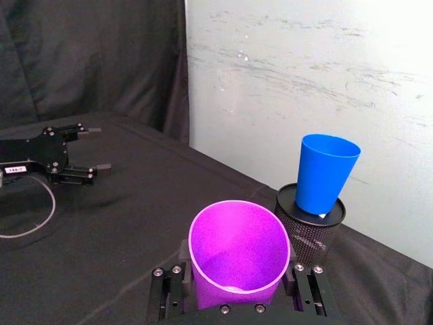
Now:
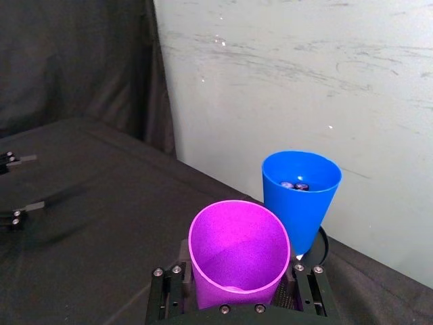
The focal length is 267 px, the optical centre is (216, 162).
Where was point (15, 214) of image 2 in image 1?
[89, 170]
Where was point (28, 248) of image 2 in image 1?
[81, 208]
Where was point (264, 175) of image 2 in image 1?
[305, 145]
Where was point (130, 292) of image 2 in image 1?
[174, 246]
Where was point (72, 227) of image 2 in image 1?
[116, 196]
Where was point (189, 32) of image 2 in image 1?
[214, 46]
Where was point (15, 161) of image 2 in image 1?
[84, 131]
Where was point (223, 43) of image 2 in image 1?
[246, 58]
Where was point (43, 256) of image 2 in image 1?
[95, 215]
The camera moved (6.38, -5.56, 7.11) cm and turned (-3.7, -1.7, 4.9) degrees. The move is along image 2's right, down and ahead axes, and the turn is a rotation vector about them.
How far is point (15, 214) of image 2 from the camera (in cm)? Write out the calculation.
Same point in image 1: (89, 170)
Lens distortion: small
Corrected for the turn = (89, 170) rotated by (3.7, 1.7, -4.9) degrees = (99, 163)
Disparity in x = 99 - 15 = 84 px
Pixels from centre = 99 - 216 = -117 px
Depth = (focal length * move right - pixels from centre * move ahead) / disparity = (267 * 6.38 - (-117) * 7.11) / 84 = (1703.46 - (-831.87)) / 84 = 2535.33 / 84 = 30.2 cm
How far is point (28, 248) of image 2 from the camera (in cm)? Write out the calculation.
Same point in image 1: (81, 208)
Lens distortion: small
Corrected for the turn = (81, 208) rotated by (3.7, 1.7, -4.9) degrees = (96, 201)
Disparity in x = 96 - 28 = 68 px
Pixels from centre = 96 - 216 = -120 px
Depth = (focal length * move right - pixels from centre * move ahead) / disparity = (267 * 6.38 - (-120) * 7.11) / 68 = (1703.46 - (-853.2)) / 68 = 2556.66 / 68 = 37.6 cm
